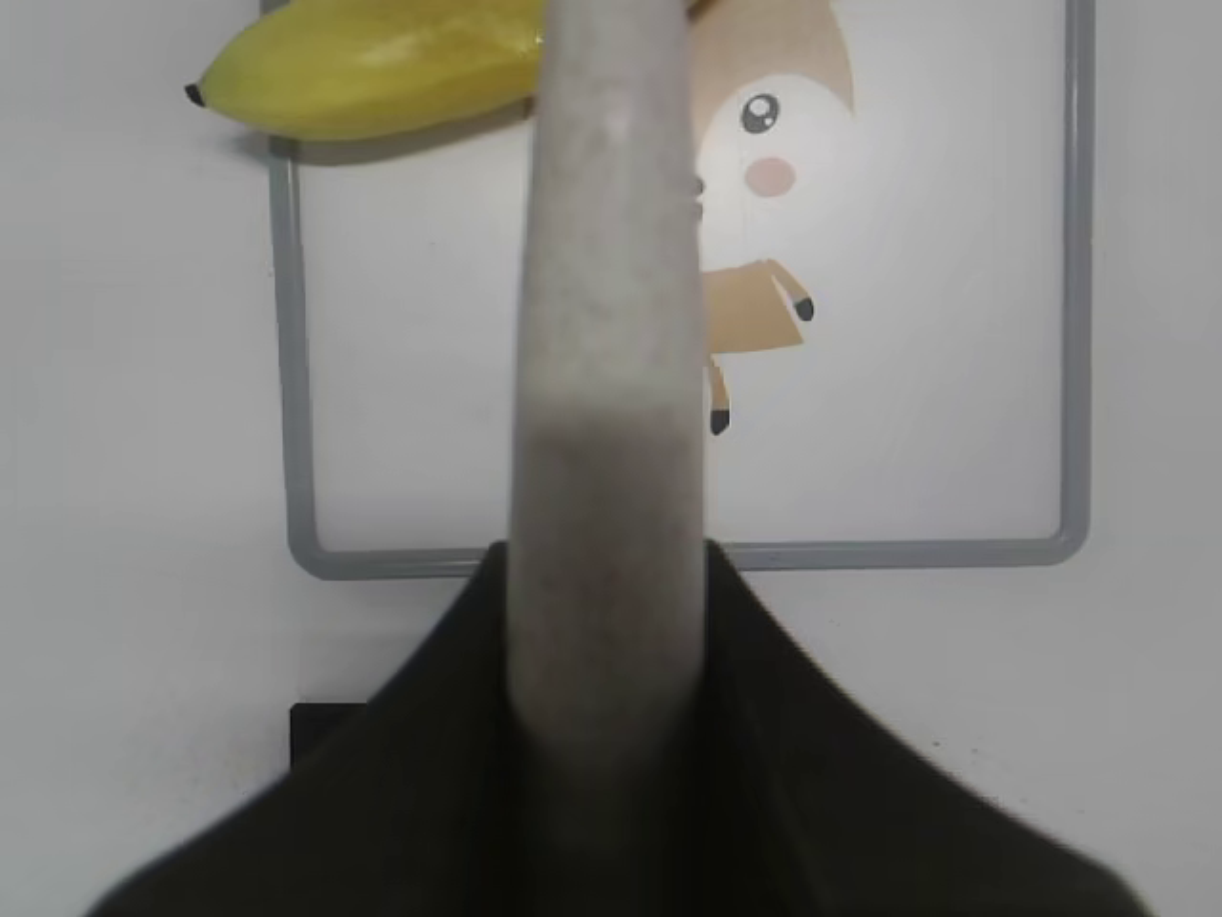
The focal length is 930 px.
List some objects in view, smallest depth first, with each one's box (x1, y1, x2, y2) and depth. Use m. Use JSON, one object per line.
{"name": "yellow banana", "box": [187, 0, 546, 139], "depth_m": 0.218}
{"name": "white cutting board", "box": [300, 0, 1065, 550], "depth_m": 0.254}

